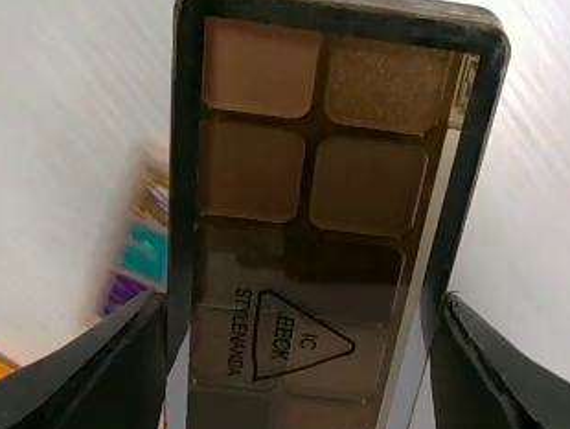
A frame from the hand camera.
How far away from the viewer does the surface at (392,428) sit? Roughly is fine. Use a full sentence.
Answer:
The surface at (392,428) lies at roughly 15 centimetres from the camera.
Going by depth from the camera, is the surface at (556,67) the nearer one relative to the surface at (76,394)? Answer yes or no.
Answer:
no
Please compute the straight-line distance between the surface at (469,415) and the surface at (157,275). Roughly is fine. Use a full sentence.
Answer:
The distance from the surface at (469,415) to the surface at (157,275) is 16 centimetres.
